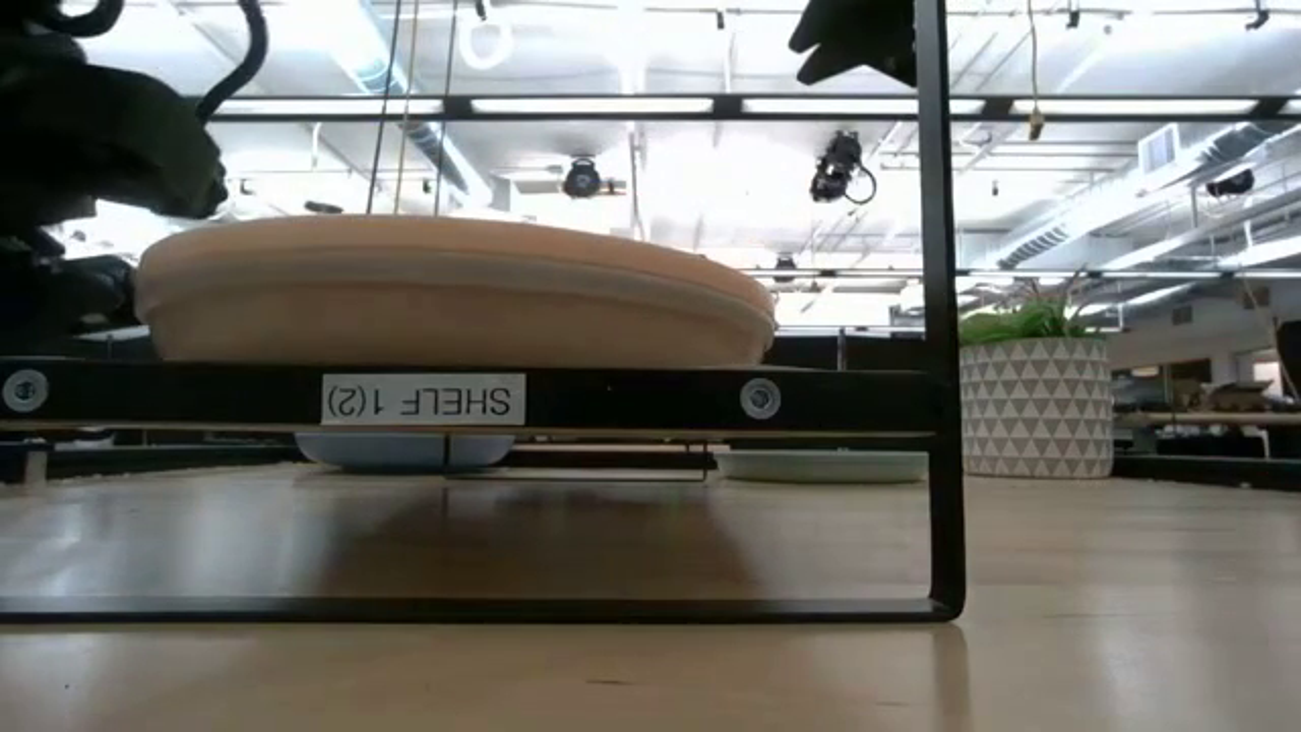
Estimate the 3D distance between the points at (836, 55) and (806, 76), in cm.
2.3
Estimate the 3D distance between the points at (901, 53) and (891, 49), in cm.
1.7
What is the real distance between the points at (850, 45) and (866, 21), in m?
0.02
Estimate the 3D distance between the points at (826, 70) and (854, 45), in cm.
2.5
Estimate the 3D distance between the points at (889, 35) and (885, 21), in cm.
1.4
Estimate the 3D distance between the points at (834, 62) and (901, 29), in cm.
4.7
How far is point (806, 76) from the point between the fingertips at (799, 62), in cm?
1.4
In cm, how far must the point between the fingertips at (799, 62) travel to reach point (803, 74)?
1.4
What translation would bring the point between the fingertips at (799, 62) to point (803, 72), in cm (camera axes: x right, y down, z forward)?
0.6, 0.1, 1.3
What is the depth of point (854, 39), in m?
0.44
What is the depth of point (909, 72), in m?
0.49
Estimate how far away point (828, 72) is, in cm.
43.7
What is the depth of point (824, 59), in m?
0.44
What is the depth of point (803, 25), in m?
0.41
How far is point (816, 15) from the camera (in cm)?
40.5
